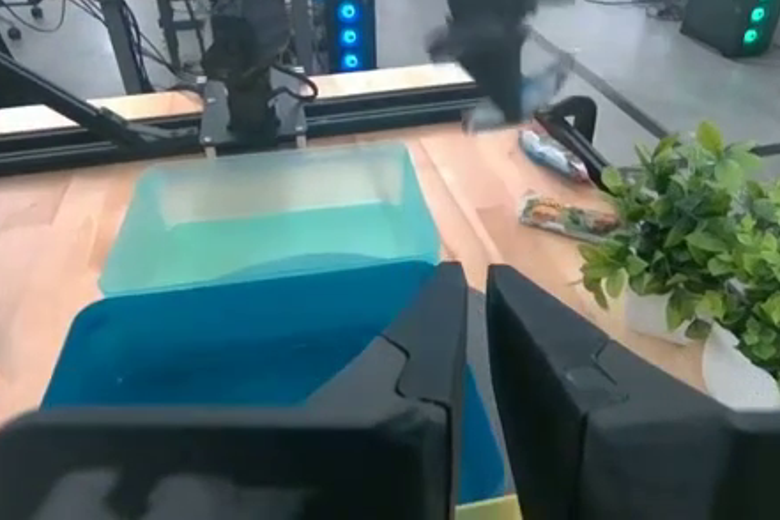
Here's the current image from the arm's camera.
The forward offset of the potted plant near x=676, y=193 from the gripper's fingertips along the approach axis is 28.3 centimetres.
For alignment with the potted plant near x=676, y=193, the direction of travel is right.
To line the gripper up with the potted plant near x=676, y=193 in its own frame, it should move 17.2 centimetres to the right and 8.4 centimetres down.
